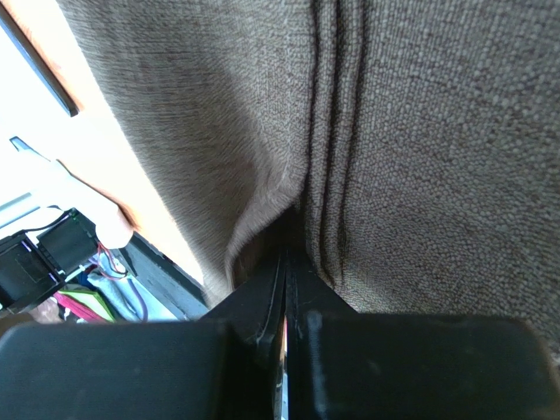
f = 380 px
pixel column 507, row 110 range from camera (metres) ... 0.064
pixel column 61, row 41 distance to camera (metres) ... 0.208
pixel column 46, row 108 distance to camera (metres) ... 0.330
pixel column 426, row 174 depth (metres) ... 0.082
